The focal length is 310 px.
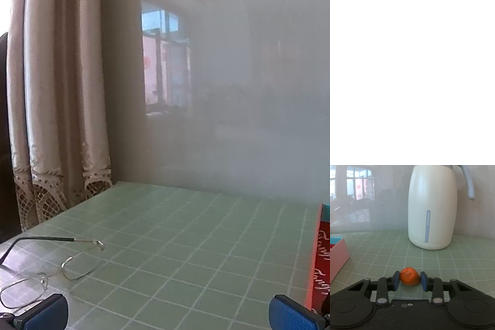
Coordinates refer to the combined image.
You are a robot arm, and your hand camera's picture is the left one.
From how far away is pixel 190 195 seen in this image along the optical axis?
0.521 m

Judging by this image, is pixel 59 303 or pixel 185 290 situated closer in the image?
pixel 59 303

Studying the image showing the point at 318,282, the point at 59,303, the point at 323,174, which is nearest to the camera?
the point at 59,303

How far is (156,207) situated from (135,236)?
101 millimetres

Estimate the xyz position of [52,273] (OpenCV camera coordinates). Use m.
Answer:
(-0.115, 0.106, 0.283)

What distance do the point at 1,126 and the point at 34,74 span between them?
0.193 meters

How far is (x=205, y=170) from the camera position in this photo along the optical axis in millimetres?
575

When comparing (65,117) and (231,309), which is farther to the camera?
(65,117)

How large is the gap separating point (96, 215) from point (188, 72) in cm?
30.9

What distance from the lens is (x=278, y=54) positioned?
47.4 cm

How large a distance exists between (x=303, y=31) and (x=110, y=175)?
0.469 metres

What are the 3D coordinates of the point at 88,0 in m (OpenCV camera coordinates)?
(-0.150, -0.338, 0.546)

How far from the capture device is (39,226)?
1.328 feet

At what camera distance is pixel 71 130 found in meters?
0.614

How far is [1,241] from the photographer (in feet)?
2.076

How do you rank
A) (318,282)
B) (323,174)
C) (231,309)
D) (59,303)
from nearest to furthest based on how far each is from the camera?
(59,303)
(231,309)
(318,282)
(323,174)

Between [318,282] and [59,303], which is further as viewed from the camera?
[318,282]

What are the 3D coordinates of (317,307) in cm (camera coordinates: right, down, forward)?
(13.0, 11.5, 21.6)

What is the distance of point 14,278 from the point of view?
0.891ft

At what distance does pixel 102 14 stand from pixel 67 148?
0.312m

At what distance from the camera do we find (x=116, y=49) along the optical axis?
62.4 cm

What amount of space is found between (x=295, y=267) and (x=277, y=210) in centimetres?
16.0

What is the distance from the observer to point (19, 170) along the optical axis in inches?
22.87
